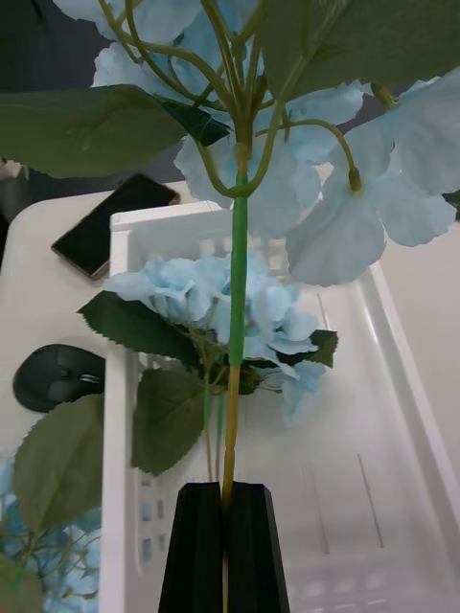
(1) Am I right that the phone seen at (94, 236) is closer to the camera than the mouse seen at (57, 376), or not? Yes or no?
Solution: no
(2) What depth does the camera see the point at (68, 275) at?
Solution: 18.6 inches
(3) What's the camera depth reading for the point at (157, 447)?
Solution: 12.1 inches
(4) Checking: how far is the point at (202, 343) from my camera right now?
Solution: 12.9 inches
(5) Along the viewing direction, how far away is the point at (196, 236)?
Solution: 15.1 inches
(6) need distance the mouse seen at (57, 376) to the phone seen at (94, 236)
Solution: 7.8 inches
